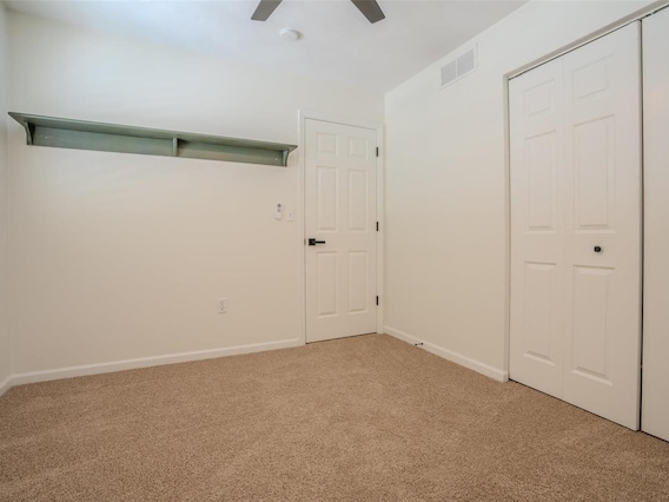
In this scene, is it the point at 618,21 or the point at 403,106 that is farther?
the point at 403,106

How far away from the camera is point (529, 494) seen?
1296 millimetres

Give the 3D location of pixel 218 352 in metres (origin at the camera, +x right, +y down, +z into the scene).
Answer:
(-1.03, 0.91, 3.01)

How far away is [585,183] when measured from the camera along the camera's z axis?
6.25ft

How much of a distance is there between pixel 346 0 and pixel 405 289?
247 centimetres

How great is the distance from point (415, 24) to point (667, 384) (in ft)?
8.90

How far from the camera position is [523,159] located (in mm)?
2262

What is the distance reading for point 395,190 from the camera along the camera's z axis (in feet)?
11.5

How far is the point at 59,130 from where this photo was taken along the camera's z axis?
8.36ft

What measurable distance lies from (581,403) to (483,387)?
0.56 m

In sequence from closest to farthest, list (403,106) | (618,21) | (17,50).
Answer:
(618,21)
(17,50)
(403,106)

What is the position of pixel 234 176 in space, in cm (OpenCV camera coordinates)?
(-90, -68, 306)

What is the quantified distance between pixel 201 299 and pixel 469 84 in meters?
2.87

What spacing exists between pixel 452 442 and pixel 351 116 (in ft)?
10.0

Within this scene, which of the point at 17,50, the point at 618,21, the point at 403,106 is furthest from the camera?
the point at 403,106

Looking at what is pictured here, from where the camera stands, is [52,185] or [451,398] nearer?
[451,398]

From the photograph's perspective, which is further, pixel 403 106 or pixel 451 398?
pixel 403 106

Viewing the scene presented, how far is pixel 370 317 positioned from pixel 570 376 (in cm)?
197

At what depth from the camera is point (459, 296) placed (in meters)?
2.73

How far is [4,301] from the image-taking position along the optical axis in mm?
2396

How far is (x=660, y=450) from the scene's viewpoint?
4.99 ft

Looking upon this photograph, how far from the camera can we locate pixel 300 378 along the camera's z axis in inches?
99.1

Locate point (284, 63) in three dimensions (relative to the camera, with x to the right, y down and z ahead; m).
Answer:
(-0.45, -1.72, 3.06)
